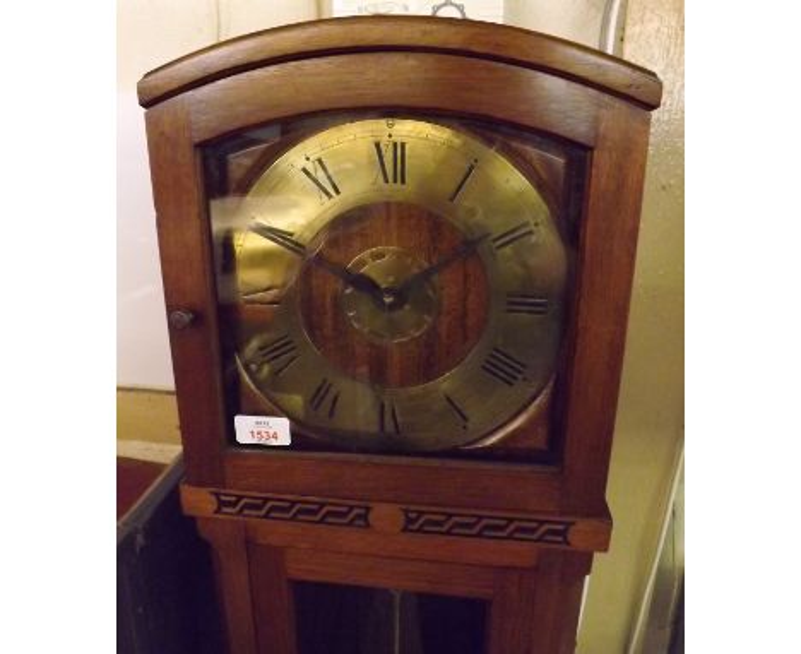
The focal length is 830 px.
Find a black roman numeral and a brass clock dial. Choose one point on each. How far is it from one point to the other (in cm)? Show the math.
Black roman numeral: at (279, 238), depth ~ 62.7 cm
Brass clock dial: at (396, 286), depth ~ 61.9 cm
Difference in the image plane ~ 9.5 cm
Depth difference = 62.7 - 61.9 = 0.8 cm
Straight-line distance = sqrt(difference in the image plane**2 + depth difference**2) = sqrt(9.5**2 + 0.8**2) = 9.5 cm
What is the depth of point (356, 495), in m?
0.666
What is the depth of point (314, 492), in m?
0.672
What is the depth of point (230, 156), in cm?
61.3
